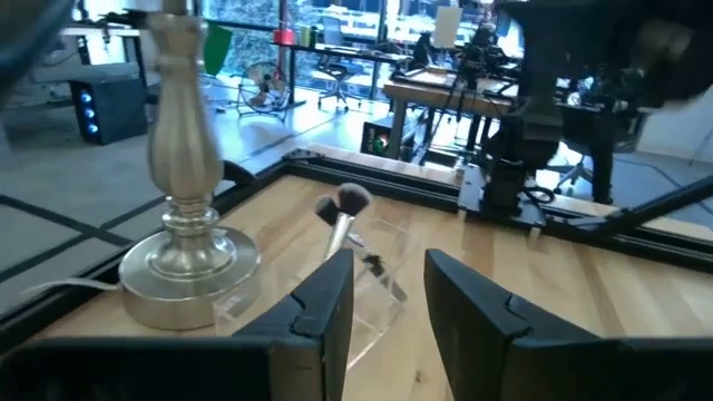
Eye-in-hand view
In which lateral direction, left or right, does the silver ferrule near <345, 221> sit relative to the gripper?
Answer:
Left
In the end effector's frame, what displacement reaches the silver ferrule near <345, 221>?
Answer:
Left 2.2 centimeters; down 6.4 centimeters; forward 19.0 centimeters
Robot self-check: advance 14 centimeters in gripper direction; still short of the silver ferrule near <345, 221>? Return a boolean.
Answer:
True
